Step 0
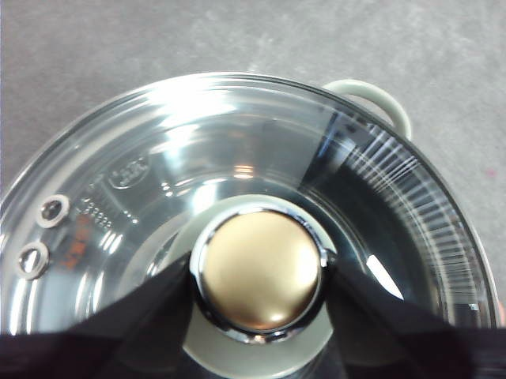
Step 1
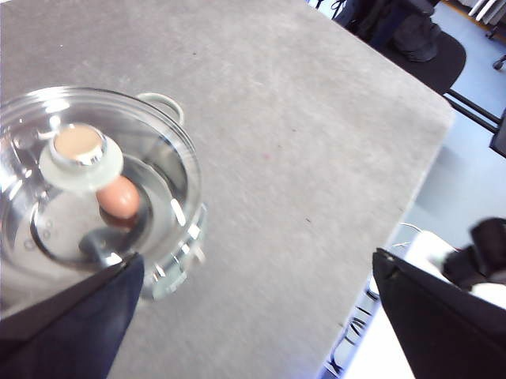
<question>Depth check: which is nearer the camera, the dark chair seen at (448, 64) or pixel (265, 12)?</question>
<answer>pixel (265, 12)</answer>
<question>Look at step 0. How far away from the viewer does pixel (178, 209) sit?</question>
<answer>228 millimeters</answer>
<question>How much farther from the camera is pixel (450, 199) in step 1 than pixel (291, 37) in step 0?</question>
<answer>1408 millimeters</answer>
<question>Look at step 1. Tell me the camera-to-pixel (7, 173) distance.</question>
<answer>384 millimeters</answer>
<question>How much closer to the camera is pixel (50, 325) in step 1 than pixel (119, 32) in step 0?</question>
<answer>305 millimeters</answer>
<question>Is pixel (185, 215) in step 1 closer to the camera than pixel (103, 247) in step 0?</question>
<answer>no</answer>
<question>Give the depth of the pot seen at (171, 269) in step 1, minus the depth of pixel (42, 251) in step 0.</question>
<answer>195 millimeters</answer>
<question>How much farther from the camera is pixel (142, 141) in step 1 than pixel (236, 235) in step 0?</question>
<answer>336 millimeters</answer>
